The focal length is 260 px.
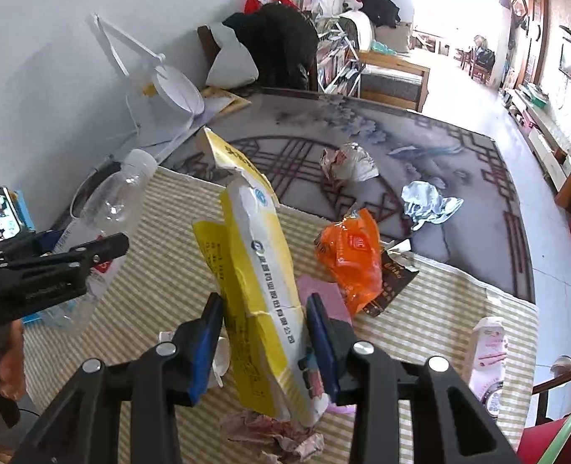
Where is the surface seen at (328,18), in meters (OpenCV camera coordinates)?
(0.307, -1.363, 1.211)

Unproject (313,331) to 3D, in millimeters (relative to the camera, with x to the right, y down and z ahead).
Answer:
(12, 40, 99)

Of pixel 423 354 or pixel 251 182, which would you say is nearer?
pixel 251 182

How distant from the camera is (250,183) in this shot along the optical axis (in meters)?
0.12

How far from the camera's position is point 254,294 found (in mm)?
99

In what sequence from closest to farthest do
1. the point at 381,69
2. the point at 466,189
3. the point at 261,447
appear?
the point at 261,447 → the point at 466,189 → the point at 381,69

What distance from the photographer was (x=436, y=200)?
0.30m

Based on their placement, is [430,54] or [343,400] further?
[430,54]

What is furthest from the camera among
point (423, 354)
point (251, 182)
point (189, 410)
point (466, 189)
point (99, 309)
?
point (466, 189)

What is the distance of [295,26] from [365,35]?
5.378 ft

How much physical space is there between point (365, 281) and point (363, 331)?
6.2cm

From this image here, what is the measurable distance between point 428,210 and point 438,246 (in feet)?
0.18

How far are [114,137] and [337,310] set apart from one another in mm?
629

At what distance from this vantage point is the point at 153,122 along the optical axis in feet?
1.65

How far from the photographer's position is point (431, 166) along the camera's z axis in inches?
16.15

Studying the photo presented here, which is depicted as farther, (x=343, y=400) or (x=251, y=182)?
(x=251, y=182)

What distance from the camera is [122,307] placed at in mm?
280

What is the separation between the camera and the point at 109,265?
0.557 ft

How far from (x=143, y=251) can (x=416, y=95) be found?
201.9 cm

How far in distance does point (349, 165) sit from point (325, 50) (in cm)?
113.0

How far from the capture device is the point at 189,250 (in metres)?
0.33

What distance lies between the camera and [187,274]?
1.015 feet

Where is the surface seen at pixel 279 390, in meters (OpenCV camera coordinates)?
(-0.001, 0.063, 0.088)
